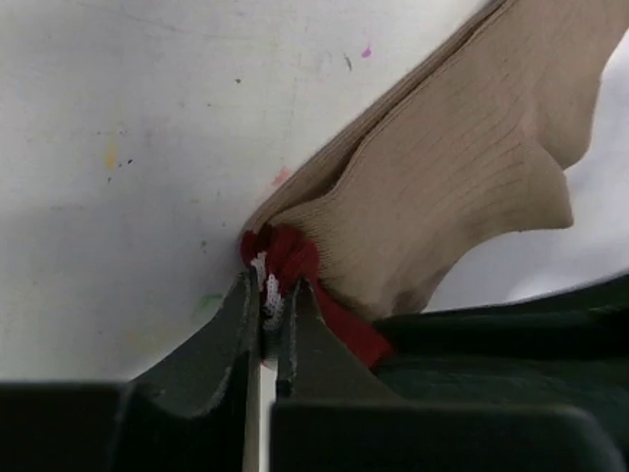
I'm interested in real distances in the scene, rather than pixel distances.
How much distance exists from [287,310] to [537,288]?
0.205 m

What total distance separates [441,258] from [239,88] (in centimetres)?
10.8

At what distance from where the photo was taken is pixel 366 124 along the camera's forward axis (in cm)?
16.3

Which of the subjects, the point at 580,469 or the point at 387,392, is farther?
the point at 387,392

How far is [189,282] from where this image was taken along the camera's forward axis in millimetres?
149

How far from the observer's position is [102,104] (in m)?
0.116

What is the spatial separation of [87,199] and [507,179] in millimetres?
144

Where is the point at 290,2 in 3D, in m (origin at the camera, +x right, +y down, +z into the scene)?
(-0.006, -0.056, 0.133)

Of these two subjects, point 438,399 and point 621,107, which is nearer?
point 438,399

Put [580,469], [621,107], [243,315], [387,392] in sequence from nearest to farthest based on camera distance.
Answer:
[580,469] → [387,392] → [243,315] → [621,107]

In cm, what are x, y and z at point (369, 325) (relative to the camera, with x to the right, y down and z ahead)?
(1.7, 2.8, 17.9)

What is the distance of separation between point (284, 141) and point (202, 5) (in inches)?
1.64

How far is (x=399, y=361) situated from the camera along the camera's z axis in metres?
0.168

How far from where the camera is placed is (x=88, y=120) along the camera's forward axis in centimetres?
11.6

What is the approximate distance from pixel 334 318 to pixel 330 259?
0.058 ft

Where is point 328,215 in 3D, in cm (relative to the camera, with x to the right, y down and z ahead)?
(0.4, -0.6, 16.0)

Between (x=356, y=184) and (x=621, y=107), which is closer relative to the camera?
(x=356, y=184)

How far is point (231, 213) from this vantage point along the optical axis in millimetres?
148

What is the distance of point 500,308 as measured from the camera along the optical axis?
7.02 inches

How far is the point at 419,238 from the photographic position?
0.632 ft

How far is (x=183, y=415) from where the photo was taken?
0.138ft

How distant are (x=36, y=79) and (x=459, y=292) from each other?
18.3 cm

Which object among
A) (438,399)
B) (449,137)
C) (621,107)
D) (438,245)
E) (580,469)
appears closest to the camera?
(580,469)
